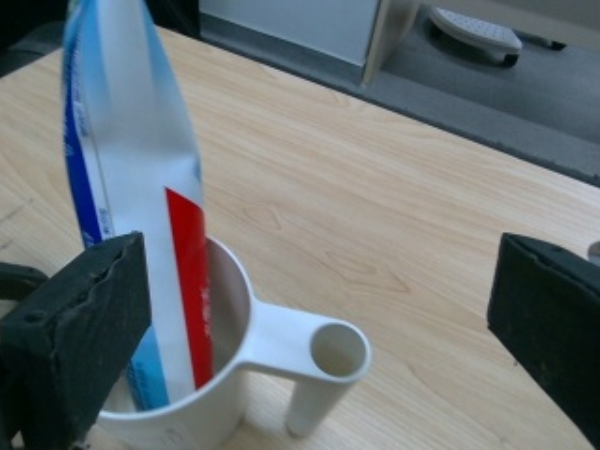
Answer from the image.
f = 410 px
Distance, pixel 559,135 to pixel 484,17? I need it in meters. Just the number.
0.481
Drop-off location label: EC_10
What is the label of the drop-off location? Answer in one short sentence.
The drop-off location is labelled EC_10.
Distance to pixel 407,359 exceeds distance to pixel 544,381 by how much? I need it in meters. Just the number.
0.162
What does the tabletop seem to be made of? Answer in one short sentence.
It seems to be made of light wood or a wood-effect laminate.
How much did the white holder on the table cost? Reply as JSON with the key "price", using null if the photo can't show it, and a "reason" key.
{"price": null, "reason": "The photo doesn't show what it cost."}
What's farther from the viewpoint: pixel 263,122 or the cup near 257,360?
pixel 263,122
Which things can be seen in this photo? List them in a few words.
White cup-like holder, toothpaste-like tube, table, dark gripper fingers.
